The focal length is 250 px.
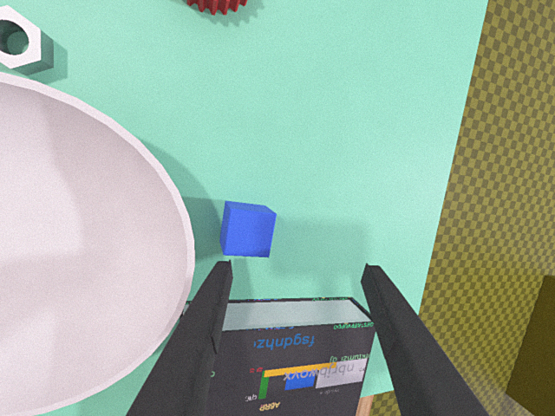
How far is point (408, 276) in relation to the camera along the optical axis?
19.9 centimetres

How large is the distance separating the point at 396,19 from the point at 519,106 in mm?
1602

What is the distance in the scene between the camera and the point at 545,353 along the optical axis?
5.125 feet

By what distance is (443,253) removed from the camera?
127.9 cm

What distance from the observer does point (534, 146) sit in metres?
1.33

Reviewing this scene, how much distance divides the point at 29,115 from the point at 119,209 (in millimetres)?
49

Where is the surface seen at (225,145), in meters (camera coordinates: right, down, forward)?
(-0.029, -0.034, 0.138)

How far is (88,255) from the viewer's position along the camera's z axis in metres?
0.12

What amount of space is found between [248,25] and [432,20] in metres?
0.12

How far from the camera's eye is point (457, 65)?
6.83 inches

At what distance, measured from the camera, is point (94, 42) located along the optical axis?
0.368ft

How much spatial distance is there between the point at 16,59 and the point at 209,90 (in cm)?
7.4

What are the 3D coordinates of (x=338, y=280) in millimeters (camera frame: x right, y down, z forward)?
(44, 52, 179)

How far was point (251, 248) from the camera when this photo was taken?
129 millimetres

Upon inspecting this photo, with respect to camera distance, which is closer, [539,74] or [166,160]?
[166,160]

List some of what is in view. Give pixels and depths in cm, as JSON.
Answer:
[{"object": "block", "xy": [246, 230], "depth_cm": 12.6}, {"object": "bowl", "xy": [81, 250], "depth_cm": 12.3}, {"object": "nut", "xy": [36, 50], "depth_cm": 9.9}]

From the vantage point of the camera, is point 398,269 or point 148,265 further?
point 398,269
